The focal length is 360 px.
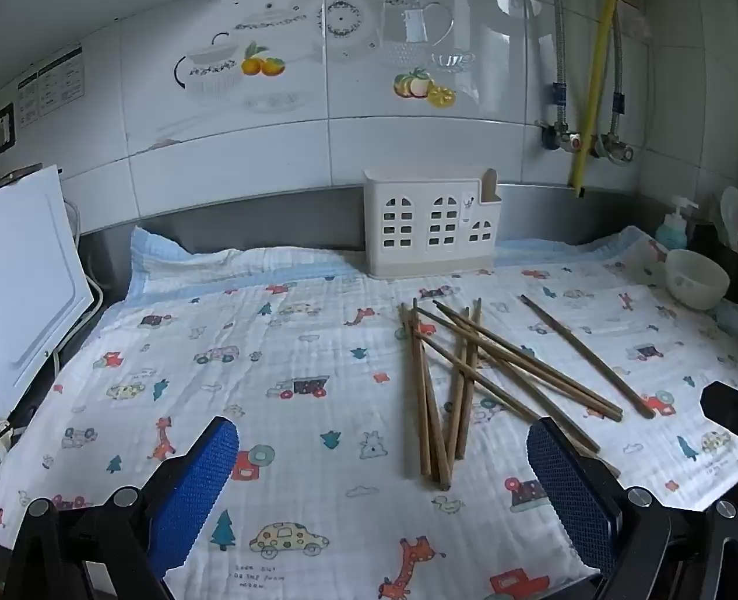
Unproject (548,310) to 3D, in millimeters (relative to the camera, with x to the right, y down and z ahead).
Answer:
(225, 11, 414)

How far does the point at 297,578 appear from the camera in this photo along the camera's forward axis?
0.165m

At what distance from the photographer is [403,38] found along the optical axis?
0.437 metres

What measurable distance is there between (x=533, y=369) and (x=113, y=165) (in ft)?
2.152

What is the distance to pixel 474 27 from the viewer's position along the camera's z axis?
17.08 inches

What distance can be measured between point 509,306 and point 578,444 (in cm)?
21.7

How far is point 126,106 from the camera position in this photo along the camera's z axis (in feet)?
1.338

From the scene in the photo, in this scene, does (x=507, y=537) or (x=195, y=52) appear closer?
(x=507, y=537)

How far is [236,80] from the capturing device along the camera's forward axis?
433 mm

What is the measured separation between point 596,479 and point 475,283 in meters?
0.429

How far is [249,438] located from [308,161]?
40.8cm

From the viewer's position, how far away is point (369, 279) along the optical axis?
0.501 meters

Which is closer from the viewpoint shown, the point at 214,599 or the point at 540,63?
the point at 214,599

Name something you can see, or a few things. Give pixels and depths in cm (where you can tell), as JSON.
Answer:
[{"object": "cream utensil holder", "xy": [431, 224], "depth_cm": 46.5}, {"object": "printed cloth", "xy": [275, 351], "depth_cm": 36.5}, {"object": "white appliance", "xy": [1, 287]}]

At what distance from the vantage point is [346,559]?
178 mm

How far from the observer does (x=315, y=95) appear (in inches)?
18.34

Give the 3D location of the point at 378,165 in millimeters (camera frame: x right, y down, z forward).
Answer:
(14, -210, 535)

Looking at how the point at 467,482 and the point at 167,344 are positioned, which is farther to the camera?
the point at 167,344
